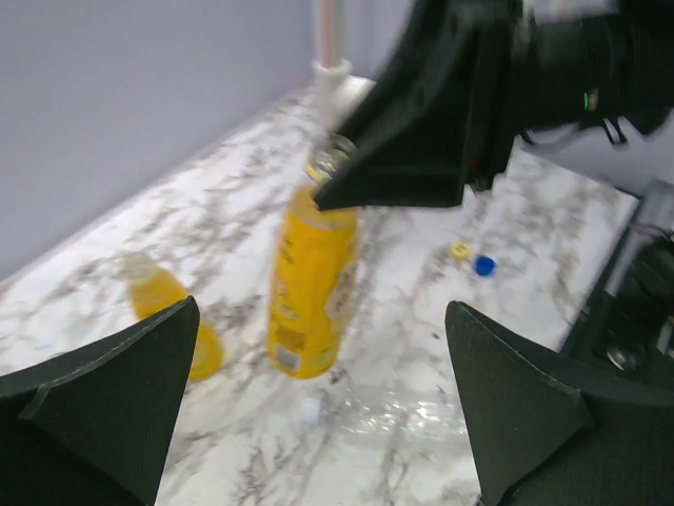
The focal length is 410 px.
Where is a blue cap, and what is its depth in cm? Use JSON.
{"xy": [486, 266], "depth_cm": 63.1}
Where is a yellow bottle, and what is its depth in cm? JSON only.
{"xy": [153, 289], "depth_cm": 40.2}
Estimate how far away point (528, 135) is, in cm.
21.9
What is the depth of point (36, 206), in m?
0.633
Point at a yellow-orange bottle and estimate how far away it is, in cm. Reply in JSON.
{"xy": [317, 250], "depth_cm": 25.5}
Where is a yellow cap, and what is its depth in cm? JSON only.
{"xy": [459, 250], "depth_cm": 65.3}
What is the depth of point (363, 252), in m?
0.662
